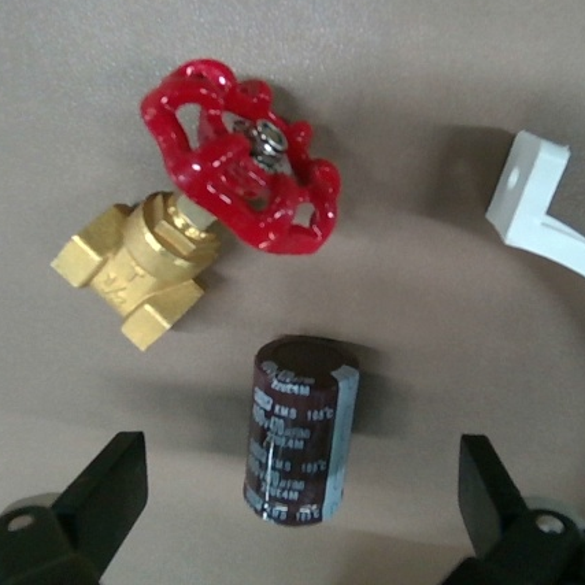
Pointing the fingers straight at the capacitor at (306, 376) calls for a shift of 0 cm right and 3 cm up.
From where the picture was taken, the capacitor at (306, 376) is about 14 cm away.
